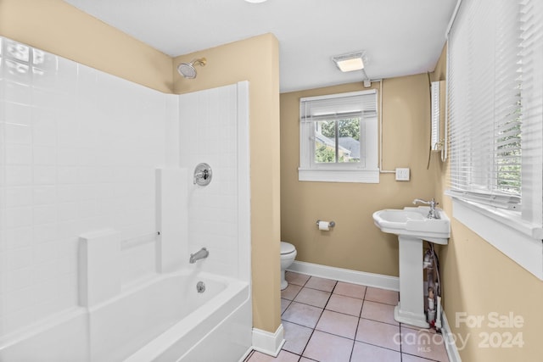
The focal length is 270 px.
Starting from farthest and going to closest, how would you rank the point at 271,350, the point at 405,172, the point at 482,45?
the point at 405,172 > the point at 271,350 > the point at 482,45

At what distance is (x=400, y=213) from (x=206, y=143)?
190 cm

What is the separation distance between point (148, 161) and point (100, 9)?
1.00 m

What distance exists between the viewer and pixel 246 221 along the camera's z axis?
6.45 feet

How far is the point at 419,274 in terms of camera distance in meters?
2.21

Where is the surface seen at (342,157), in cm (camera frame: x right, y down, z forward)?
(79, -27, 299)

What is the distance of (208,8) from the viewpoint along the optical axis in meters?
1.62

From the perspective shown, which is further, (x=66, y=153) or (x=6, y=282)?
(x=66, y=153)

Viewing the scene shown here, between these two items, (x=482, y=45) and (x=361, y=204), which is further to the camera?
(x=361, y=204)

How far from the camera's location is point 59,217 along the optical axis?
5.00 ft

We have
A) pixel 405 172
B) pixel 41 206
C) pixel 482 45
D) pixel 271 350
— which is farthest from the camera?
pixel 405 172

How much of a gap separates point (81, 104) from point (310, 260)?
8.71 ft

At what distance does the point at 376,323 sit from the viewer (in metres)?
2.22

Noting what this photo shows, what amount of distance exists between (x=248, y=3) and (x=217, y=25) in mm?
313

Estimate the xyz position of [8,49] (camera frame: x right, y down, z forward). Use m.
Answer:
(-1.29, -0.65, 1.32)

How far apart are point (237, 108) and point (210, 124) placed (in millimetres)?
267

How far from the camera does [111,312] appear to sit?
1.66 m

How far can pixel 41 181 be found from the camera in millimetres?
1443

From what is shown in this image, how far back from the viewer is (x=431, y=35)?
6.25ft

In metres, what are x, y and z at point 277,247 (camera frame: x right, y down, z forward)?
(0.05, 0.50, 1.98)

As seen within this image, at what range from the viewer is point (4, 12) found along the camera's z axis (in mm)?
1365

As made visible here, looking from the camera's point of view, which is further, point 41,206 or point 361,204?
point 361,204

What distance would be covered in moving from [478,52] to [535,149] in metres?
0.73
